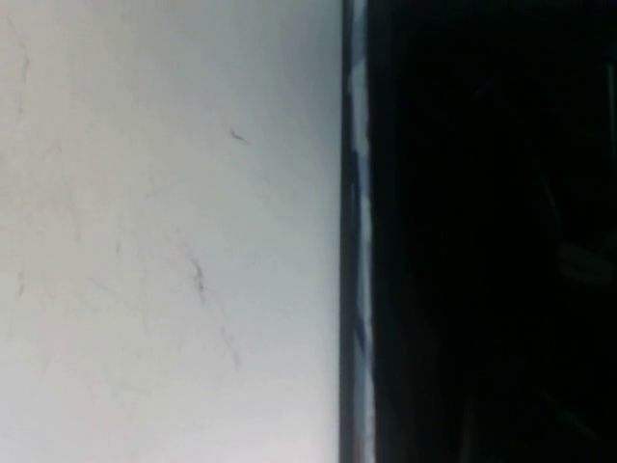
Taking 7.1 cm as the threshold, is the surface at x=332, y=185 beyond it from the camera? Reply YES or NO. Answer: YES.
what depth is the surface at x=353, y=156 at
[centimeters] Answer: 13.4 cm.
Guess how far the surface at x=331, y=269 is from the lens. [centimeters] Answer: 13.9 cm.
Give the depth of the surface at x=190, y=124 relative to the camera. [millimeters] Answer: 131 mm.
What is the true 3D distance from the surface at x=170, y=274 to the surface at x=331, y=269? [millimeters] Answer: 38 mm.
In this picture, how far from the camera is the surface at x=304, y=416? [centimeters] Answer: 14.6 cm.
